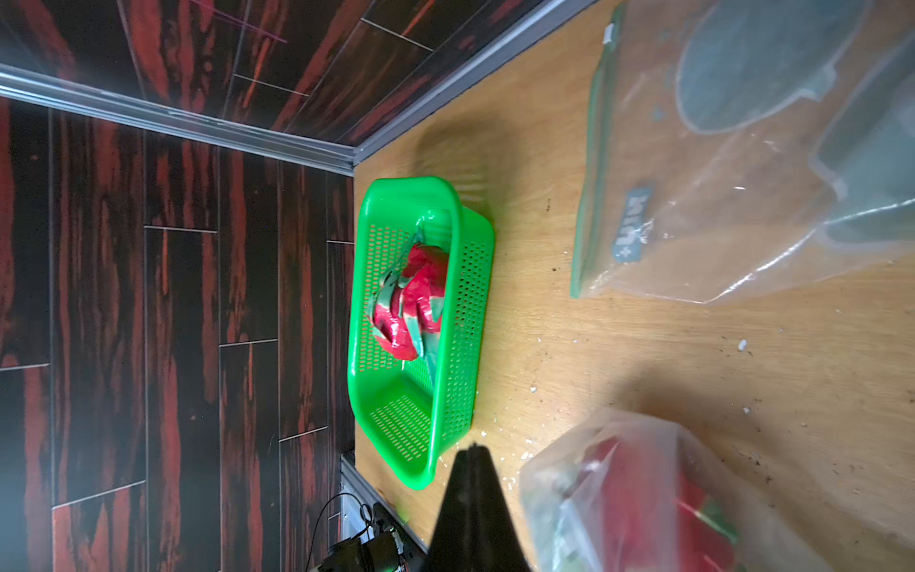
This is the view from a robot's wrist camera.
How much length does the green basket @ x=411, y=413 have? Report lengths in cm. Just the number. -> 36.8
